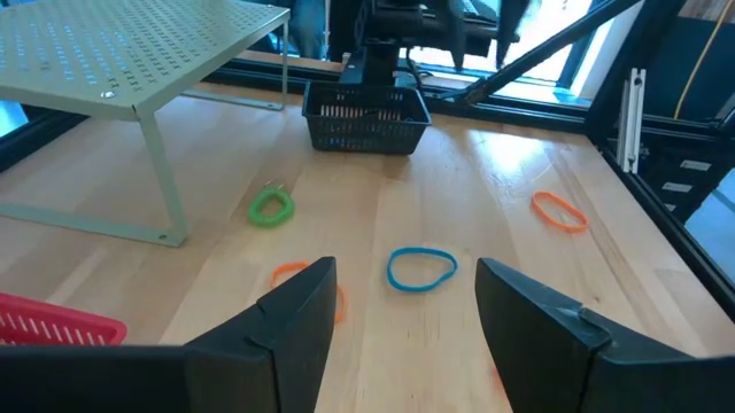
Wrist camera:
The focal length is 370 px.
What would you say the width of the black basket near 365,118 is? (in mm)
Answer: about 150mm
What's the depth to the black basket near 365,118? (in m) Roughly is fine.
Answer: about 0.44m
